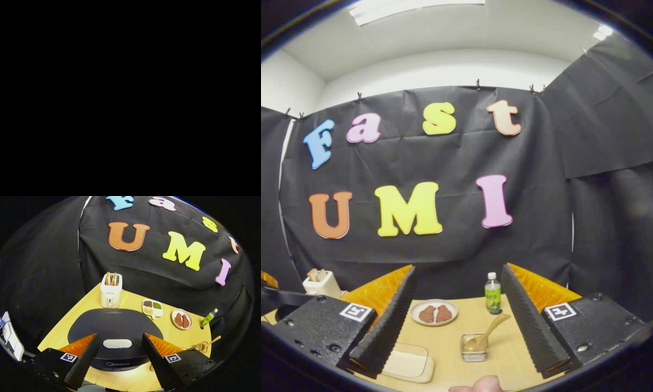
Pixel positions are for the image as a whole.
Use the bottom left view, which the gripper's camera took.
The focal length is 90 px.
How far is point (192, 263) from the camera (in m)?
0.499
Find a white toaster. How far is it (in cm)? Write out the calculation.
Position in the image: (111, 290)
Endpoints: (100, 290), (121, 290)
Span in the image = 121 − 100 = 21 px
Real span ≈ 10.6 cm
Distance = focal length × real span ÷ span in the image = 90 × 10.6 ÷ 21 = 45.4 cm
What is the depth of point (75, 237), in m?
0.493
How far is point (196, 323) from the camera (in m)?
0.497
